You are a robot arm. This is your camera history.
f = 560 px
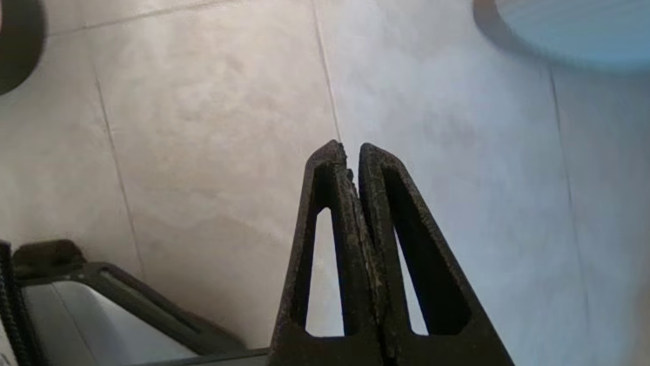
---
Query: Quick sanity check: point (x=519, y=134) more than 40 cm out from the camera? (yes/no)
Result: yes
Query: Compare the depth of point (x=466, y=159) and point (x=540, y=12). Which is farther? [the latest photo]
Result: point (x=466, y=159)
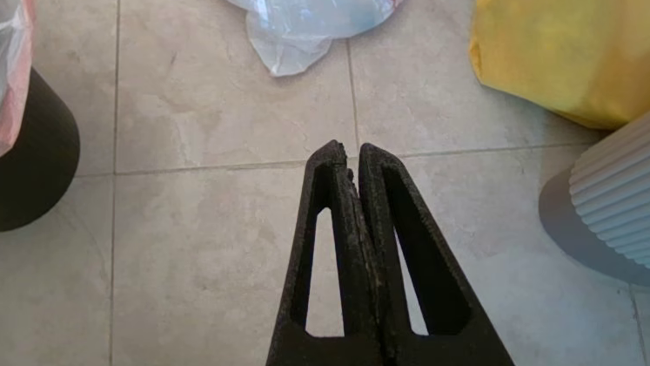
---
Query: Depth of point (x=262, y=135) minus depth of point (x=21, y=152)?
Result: ~13.9 cm
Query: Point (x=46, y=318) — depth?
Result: ~64.3 cm
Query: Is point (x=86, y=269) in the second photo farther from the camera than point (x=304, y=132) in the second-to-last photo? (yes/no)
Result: no
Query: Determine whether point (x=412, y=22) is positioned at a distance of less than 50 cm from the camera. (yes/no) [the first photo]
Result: no
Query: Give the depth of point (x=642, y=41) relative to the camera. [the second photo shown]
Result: ~48.8 cm
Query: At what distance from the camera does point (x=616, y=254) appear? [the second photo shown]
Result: ~58.9 cm
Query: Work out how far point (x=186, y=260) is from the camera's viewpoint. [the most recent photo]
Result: ~66.2 cm
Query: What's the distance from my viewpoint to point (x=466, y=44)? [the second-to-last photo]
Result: ~75.7 cm
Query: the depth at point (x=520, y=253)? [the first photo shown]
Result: ~79.2 cm
